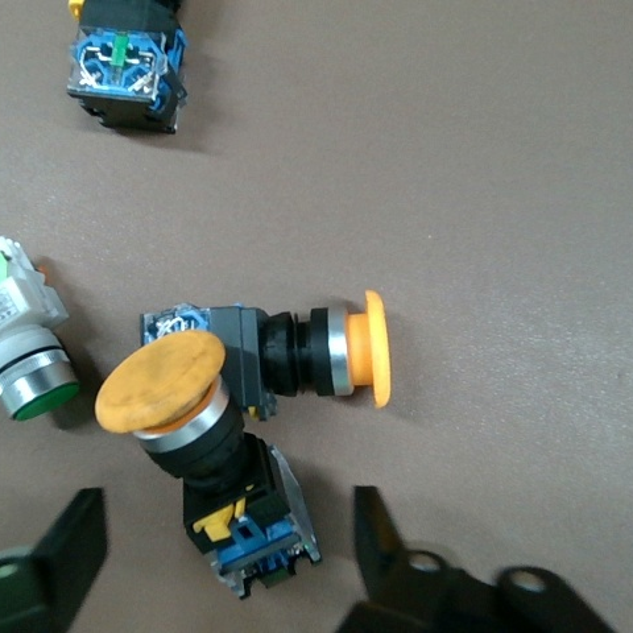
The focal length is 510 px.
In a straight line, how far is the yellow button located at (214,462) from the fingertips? About 33 mm
